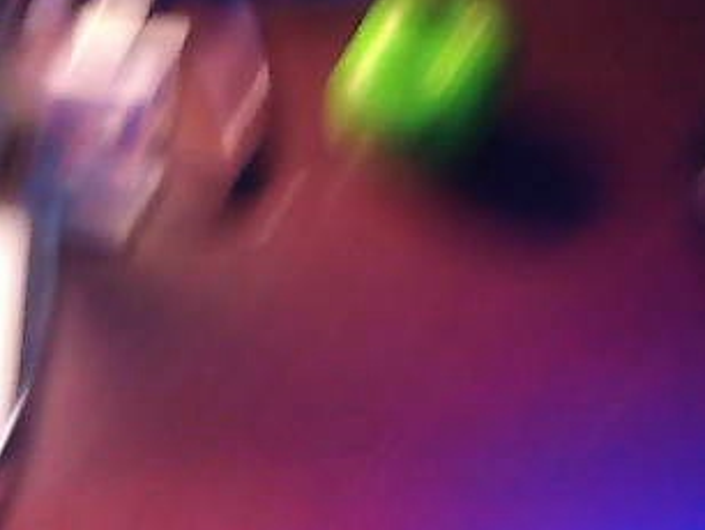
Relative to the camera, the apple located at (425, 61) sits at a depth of 46.8 cm.
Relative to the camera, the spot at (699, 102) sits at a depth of 54.2 cm.
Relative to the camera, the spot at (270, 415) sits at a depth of 46.0 cm.
